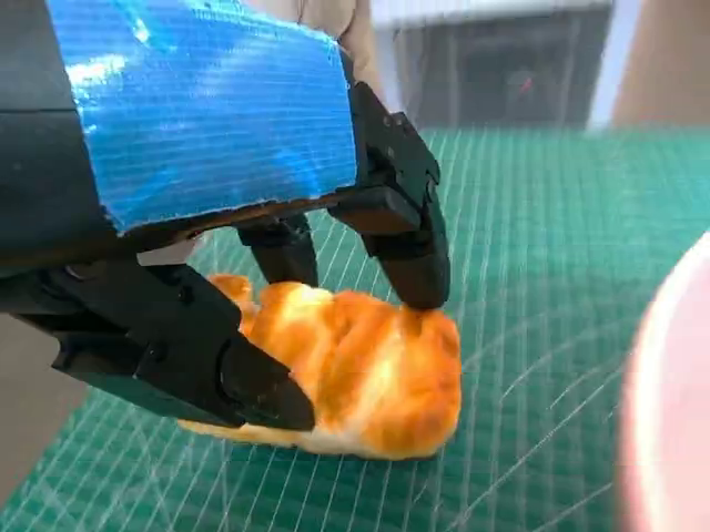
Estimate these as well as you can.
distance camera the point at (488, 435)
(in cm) 17.1
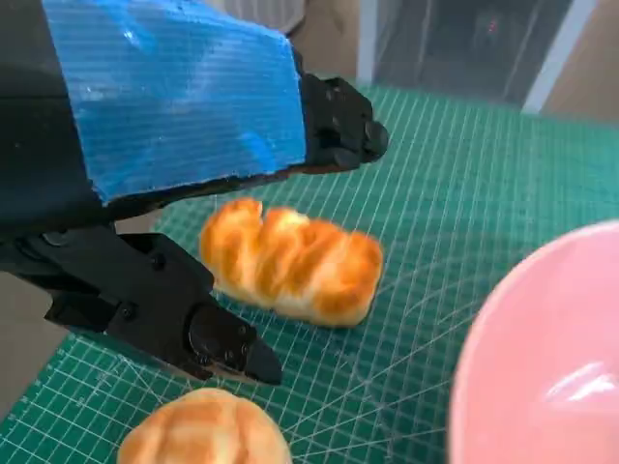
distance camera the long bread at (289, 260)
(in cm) 21.4
